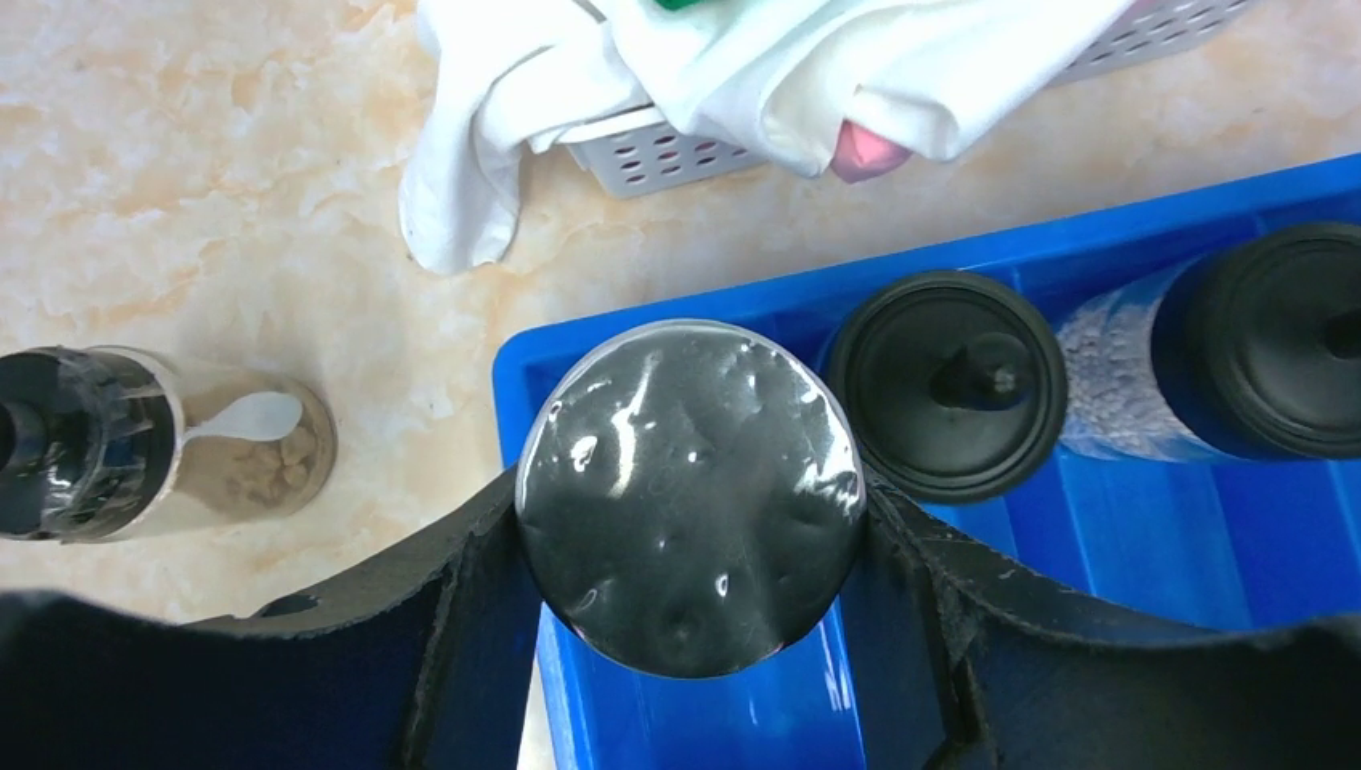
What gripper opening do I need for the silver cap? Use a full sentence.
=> A gripper closing on the silver cap needs an opening of about 5.5 centimeters.
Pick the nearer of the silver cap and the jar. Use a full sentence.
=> Comparing how far the silver cap and the jar are from the camera, the nearer is the silver cap.
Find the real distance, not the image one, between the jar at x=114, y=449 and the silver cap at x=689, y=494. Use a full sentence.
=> The silver cap lies at a distance from the jar of about 19.4 centimeters.
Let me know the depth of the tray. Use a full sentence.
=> The distance between the lens and the tray is 27.7 centimeters.
